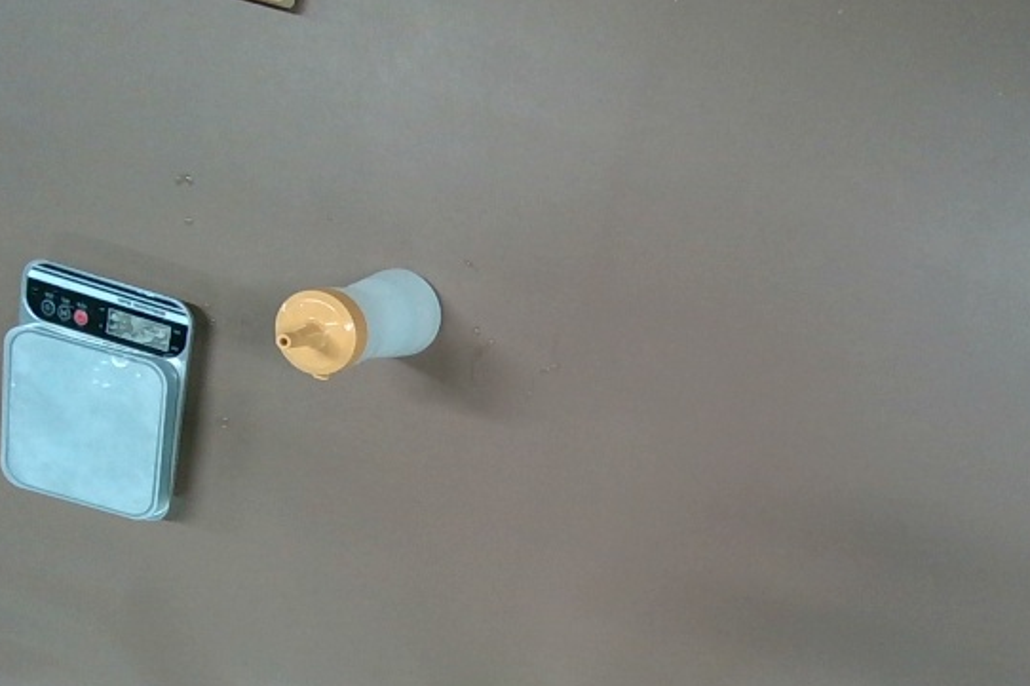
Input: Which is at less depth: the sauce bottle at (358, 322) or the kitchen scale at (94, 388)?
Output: the sauce bottle
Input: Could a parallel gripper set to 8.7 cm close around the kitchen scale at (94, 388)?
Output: No
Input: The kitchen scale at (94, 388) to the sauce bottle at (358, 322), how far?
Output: Roughly 31.8 cm in a straight line.
